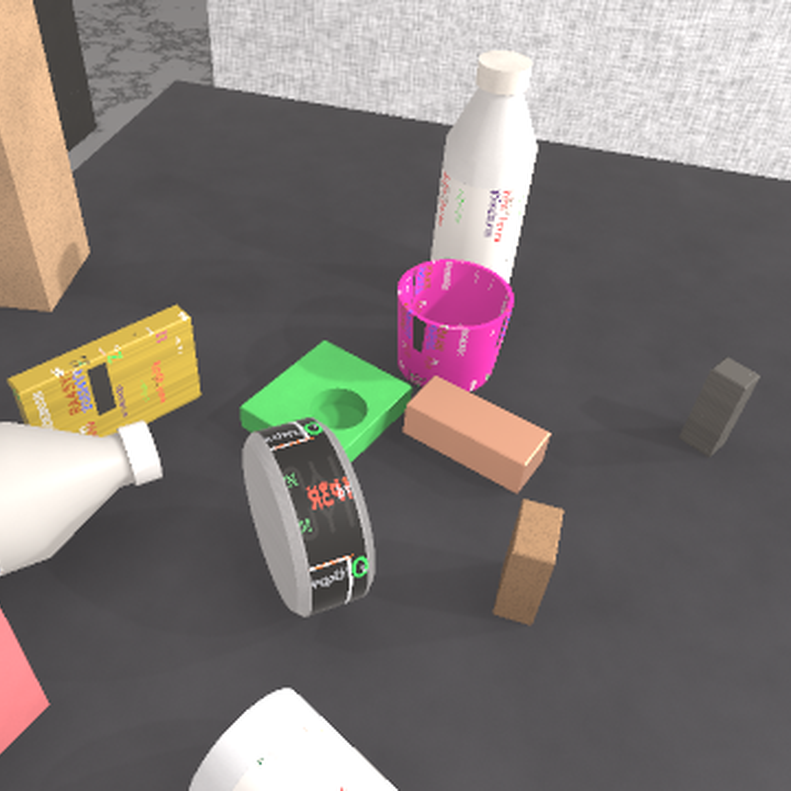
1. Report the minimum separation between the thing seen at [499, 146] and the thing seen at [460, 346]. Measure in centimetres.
1.5
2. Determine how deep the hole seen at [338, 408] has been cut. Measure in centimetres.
1.3
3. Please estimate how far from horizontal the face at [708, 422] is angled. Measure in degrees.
90
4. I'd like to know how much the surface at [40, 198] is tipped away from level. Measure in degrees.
90
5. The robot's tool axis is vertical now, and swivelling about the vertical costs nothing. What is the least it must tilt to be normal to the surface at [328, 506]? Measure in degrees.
35
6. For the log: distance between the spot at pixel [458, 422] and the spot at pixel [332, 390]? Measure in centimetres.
7.6
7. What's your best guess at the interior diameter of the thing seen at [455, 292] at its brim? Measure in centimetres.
6.3
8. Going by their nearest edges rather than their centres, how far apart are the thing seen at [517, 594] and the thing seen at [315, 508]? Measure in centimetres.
5.8
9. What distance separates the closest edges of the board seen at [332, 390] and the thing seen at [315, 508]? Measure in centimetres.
2.1
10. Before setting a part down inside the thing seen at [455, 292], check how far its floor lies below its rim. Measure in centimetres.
5.1
